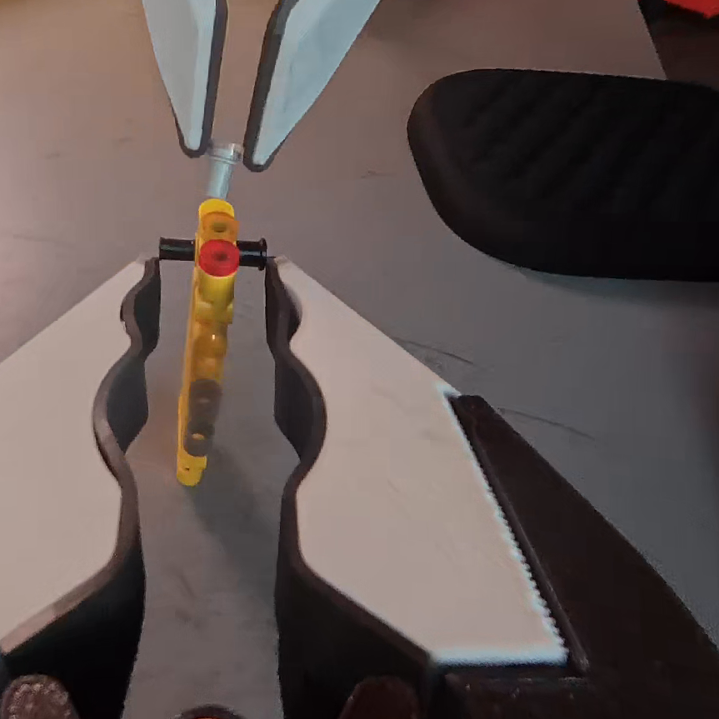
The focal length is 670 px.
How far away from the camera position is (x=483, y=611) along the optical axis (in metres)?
0.072

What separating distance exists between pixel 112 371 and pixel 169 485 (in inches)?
4.10

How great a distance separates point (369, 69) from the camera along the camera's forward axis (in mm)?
356

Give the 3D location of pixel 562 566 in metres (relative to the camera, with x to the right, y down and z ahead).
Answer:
(0.020, 0.022, 0.079)

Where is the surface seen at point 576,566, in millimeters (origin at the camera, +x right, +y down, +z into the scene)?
(22, 22, 79)

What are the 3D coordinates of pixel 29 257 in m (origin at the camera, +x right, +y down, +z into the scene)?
(-0.122, -0.037, 0.225)

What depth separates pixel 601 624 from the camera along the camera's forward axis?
74 millimetres

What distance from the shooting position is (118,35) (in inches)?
12.75

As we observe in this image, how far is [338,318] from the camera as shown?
0.114 metres

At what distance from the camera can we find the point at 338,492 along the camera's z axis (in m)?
0.083

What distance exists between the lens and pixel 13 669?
5.9 centimetres

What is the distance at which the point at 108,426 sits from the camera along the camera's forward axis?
0.290 feet

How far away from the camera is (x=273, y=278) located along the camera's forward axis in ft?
0.416
